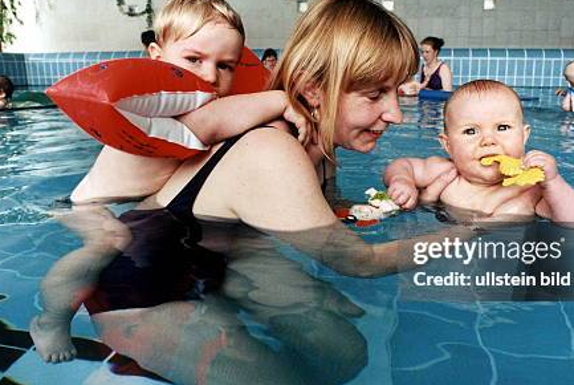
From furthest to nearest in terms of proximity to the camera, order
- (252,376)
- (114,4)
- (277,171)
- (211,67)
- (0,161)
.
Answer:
(114,4) > (0,161) > (211,67) > (277,171) > (252,376)

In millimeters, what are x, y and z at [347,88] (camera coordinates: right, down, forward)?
(166, -283, 1370)

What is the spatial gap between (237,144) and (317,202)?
28 cm

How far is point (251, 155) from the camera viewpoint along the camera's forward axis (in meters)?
1.29

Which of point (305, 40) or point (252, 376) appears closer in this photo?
point (252, 376)

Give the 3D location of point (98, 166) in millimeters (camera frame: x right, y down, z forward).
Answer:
(-686, -97, 1930)

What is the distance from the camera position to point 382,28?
1.35m

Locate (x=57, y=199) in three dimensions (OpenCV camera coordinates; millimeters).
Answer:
(-1045, 30, 2434)

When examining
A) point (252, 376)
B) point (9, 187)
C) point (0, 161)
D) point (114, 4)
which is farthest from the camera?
point (114, 4)

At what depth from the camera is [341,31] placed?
133 cm

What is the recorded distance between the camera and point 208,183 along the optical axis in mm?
1469

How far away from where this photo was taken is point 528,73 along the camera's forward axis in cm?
906

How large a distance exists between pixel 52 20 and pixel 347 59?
531 inches

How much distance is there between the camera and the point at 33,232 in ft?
6.63

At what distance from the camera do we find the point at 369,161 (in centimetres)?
348

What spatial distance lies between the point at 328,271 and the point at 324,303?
0.16m

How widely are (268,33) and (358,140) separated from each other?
36.0 ft

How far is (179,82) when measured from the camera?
151 centimetres

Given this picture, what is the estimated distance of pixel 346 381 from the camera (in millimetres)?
1083

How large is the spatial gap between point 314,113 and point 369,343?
63cm

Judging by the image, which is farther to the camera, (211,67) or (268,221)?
(211,67)

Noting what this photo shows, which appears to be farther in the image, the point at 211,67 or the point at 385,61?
the point at 211,67

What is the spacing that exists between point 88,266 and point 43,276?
0.75 feet
